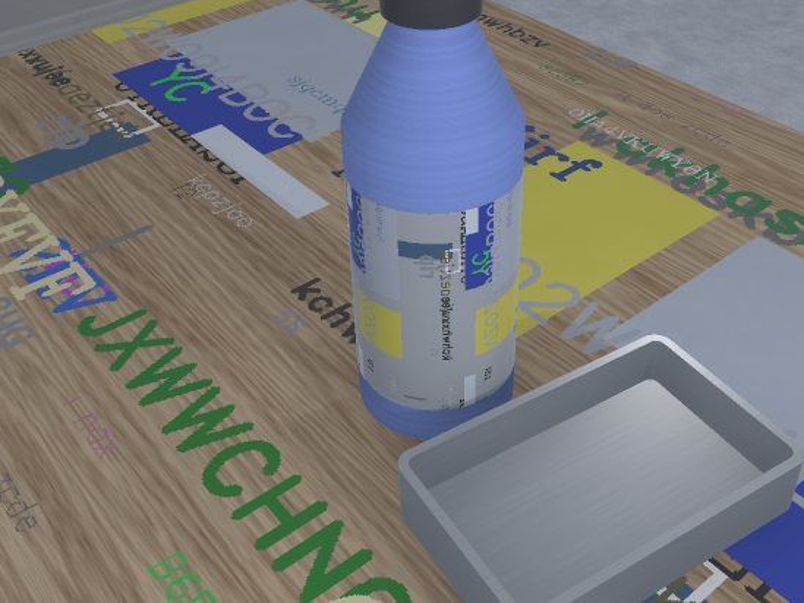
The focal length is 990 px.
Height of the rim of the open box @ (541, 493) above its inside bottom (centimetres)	1.9
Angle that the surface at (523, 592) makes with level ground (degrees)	0
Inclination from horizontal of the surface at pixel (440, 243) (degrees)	90
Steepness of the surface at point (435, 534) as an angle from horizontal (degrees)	90
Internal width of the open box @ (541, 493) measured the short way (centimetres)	6.4
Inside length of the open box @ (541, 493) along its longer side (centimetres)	10.6
